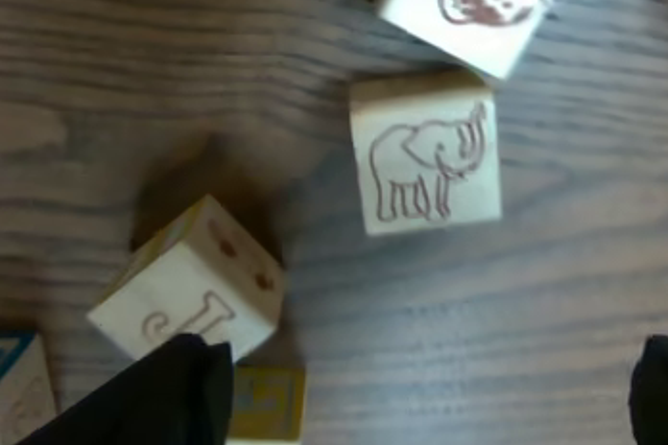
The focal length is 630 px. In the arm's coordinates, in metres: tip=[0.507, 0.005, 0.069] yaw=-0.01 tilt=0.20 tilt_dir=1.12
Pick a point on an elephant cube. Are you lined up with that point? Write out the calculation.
Elephant cube: pixel (427, 150)
Spot straight below the gripper: (386, 242)
Gap right in the image ≈ 0.009 m
Gap up in the image ≈ 0.022 m
Image right, in the arm's axes = (cos(yaw), sin(yaw)) = (cos(-0.01), sin(-0.01)) = (1.000, -0.010)
Image up, in the arm's axes = (-sin(yaw), cos(yaw)) = (0.010, 1.000)
Move = gap right × image right + gap up × image up = 0.009 × (1.000, -0.010) + 0.022 × (0.010, 1.000) = (0.009, 0.022) m
Target = tip + move = (0.507, 0.005) + (0.009, 0.022) = (0.516, 0.027) m
Distance to move = √(0.009² + 0.022²) = 0.024 m
Lined up (within 0.02 m)? 0.024 ≥ 0.02, so no
